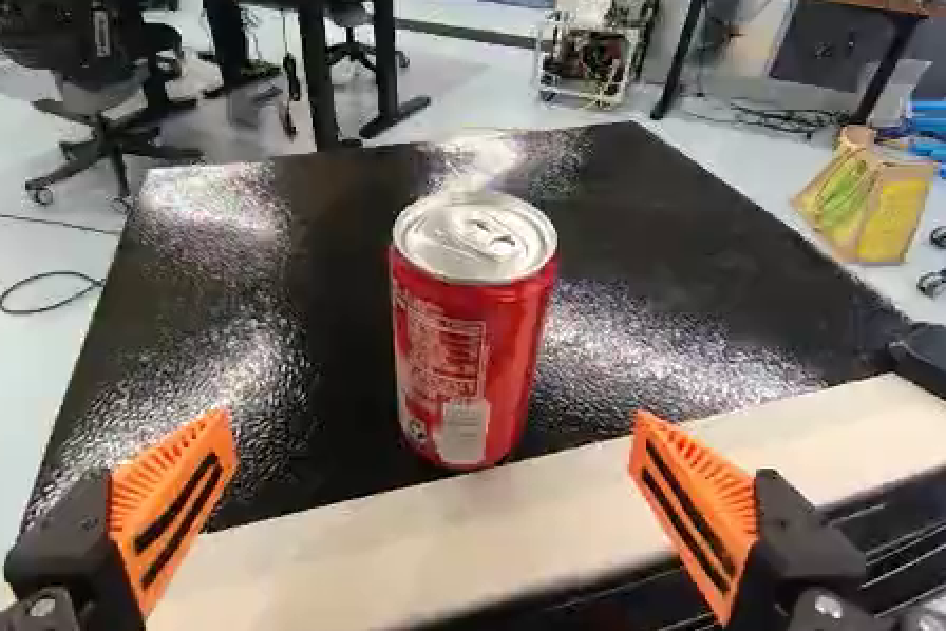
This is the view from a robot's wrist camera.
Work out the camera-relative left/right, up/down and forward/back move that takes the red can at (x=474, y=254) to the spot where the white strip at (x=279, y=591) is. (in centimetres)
6.7 centimetres to the left, then 11.8 centimetres down, then 1.8 centimetres forward
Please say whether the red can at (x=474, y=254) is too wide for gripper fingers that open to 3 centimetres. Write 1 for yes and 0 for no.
1
